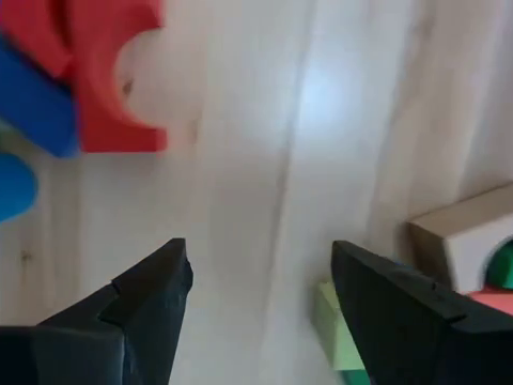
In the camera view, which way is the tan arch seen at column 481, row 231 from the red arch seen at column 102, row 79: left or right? right
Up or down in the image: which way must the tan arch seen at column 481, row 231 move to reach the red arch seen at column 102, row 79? up
